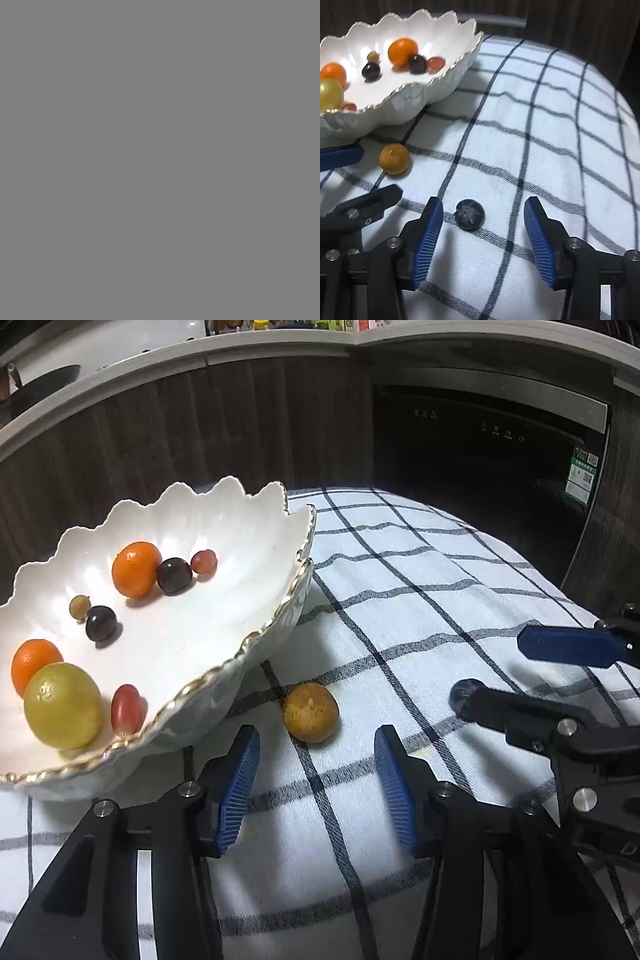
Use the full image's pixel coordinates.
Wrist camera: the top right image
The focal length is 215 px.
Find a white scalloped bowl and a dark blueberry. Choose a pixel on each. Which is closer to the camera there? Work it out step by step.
White scalloped bowl: pixel (410, 102), depth ≈ 16.3 cm
Dark blueberry: pixel (468, 213), depth ≈ 14.0 cm
Compare the depths: 14.0 < 16.3
Closer to the camera: dark blueberry
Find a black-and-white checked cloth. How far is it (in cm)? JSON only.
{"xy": [549, 147], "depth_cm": 19.4}
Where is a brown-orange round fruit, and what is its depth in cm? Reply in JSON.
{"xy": [394, 159], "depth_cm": 16.4}
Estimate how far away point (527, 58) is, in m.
0.319
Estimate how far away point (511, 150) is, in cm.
19.4
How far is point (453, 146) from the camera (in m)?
0.198
